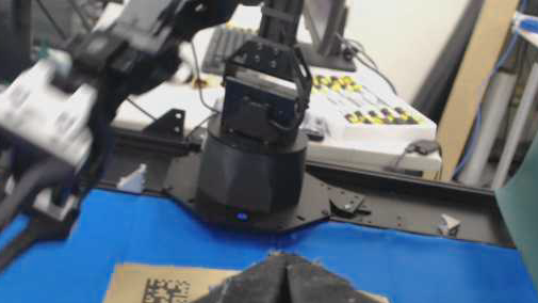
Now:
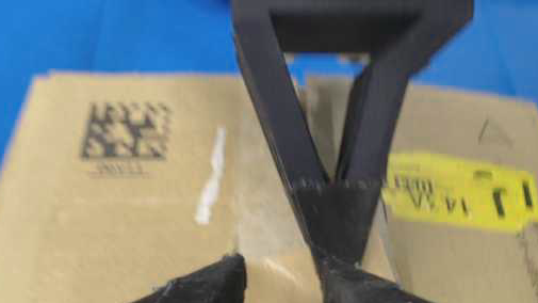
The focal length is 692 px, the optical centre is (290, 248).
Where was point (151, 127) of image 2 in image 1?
[179, 292]
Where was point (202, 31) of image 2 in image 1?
[195, 255]
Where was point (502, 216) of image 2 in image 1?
out of view
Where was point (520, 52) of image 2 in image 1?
[403, 284]
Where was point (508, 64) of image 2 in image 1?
[395, 291]
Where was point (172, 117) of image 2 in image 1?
[189, 288]
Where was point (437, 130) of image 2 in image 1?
out of view
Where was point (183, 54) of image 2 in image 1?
hidden
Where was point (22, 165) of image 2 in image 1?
out of view
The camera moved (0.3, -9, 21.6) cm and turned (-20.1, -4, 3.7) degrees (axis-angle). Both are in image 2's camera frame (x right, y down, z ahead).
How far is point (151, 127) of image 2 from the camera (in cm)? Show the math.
Match in image 1: (179, 292)
Lens distortion: small
Without the rotation = (179, 292) rotated by (20.1, 4, -3.7) degrees = (220, 50)
Disparity in y = 50 - 127 = -77 px
Pixels from centre = 50 - 248 = -198 px
Depth = (focal length * move down - pixels from centre * move ahead) / disparity = (692 * (-9) - (-198) * 21.6) / (-77) = (-6228 - (-4276.8)) / (-77) = -1951.2 / (-77) = 25.3 cm
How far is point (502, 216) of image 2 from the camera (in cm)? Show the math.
Match in image 1: out of view, so can't triangulate
Depth by eye: about 24.3 cm
